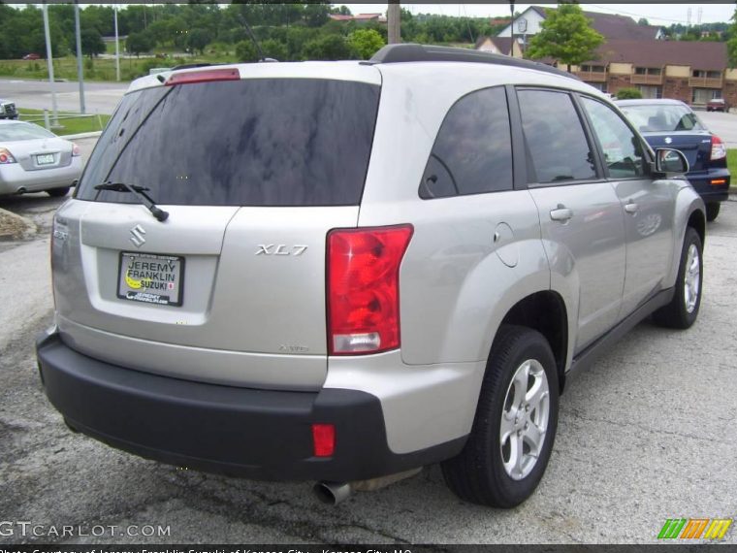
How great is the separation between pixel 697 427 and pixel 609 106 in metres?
1.98

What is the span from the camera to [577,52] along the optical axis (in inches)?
2398

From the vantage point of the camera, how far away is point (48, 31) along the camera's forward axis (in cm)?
2642

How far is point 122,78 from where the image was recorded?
66301mm

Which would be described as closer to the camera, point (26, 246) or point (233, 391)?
point (233, 391)

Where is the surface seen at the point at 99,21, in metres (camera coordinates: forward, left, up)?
(56.73, 20.93, 19.80)

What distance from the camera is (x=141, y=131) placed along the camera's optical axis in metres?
2.96

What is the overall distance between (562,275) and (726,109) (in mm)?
76737

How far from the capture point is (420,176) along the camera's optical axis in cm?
263

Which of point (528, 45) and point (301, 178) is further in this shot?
point (528, 45)

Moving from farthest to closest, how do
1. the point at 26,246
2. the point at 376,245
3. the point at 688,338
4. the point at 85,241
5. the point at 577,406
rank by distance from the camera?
the point at 26,246 > the point at 688,338 > the point at 577,406 > the point at 85,241 > the point at 376,245

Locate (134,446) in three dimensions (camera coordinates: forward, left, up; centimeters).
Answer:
(268, 86, -62)

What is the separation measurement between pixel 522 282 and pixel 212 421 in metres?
1.33

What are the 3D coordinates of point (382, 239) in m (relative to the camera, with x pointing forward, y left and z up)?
(2.44, -0.05, 0.13)

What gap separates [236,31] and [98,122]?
90.8ft

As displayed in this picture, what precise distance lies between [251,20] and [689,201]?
3.29 meters

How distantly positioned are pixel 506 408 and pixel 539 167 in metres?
1.16

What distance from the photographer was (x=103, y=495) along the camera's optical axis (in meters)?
3.33

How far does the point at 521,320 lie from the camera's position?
331 cm

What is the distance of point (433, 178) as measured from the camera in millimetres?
2705

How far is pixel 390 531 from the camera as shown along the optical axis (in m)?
3.02

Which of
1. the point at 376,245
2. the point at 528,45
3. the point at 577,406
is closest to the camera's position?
the point at 376,245

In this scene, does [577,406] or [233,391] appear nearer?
[233,391]
